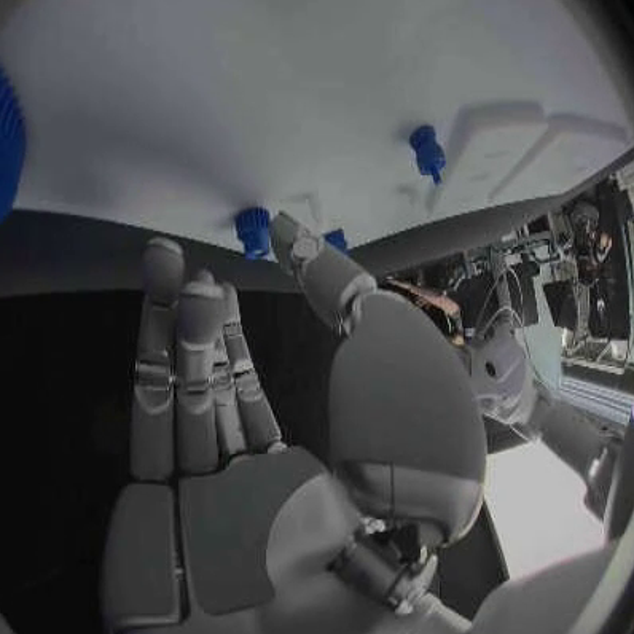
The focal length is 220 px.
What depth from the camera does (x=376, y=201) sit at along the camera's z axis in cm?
15.3

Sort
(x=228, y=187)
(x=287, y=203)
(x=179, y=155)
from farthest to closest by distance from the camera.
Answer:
(x=287, y=203)
(x=228, y=187)
(x=179, y=155)

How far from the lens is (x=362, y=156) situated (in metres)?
0.099

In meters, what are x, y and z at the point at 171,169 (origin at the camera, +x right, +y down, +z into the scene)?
(-0.057, -0.049, 0.066)

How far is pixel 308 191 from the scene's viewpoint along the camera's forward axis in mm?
119

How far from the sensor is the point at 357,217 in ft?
0.576

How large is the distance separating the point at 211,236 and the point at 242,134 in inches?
3.11

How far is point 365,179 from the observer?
0.120 metres

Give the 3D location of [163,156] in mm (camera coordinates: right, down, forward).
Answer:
(-55, -49, 58)

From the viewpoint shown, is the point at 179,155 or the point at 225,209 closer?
the point at 179,155

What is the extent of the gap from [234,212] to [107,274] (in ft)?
0.420

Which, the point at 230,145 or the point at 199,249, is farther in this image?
the point at 199,249

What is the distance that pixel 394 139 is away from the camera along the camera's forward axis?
89mm

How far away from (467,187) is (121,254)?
25.5 centimetres

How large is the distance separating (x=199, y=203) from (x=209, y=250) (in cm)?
7.1

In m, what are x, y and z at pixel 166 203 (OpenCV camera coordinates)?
(-0.071, -0.046, 0.082)

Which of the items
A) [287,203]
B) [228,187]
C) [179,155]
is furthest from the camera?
[287,203]

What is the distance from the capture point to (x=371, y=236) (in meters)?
0.238

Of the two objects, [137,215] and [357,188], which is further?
[357,188]

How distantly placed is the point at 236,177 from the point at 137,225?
0.194 feet

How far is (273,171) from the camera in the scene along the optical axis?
0.093 meters

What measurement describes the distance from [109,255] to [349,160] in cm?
15.9

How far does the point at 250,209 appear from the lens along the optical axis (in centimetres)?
11.7
